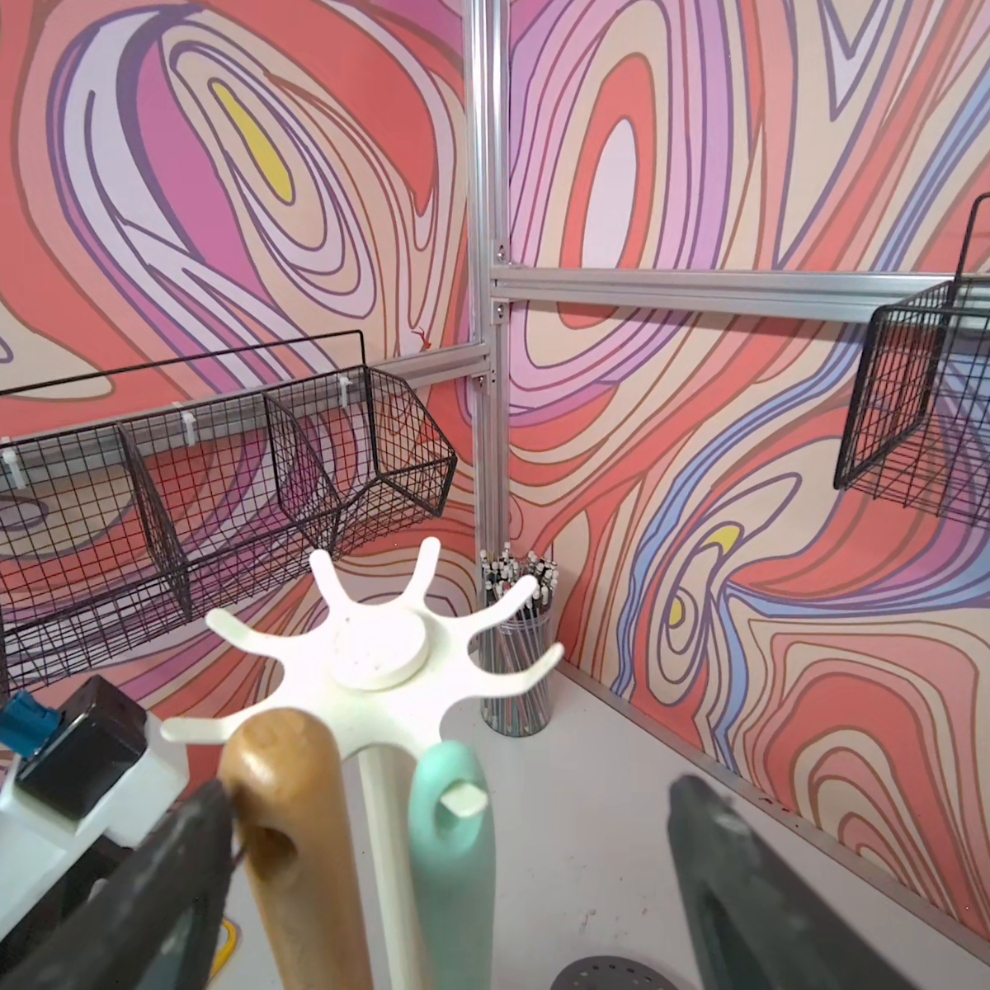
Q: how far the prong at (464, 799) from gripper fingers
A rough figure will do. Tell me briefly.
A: 21 mm.
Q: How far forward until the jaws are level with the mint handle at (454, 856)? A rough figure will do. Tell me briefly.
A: 10 mm more.
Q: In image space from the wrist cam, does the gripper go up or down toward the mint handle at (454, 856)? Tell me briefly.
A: Head down to aim at the mint handle at (454, 856).
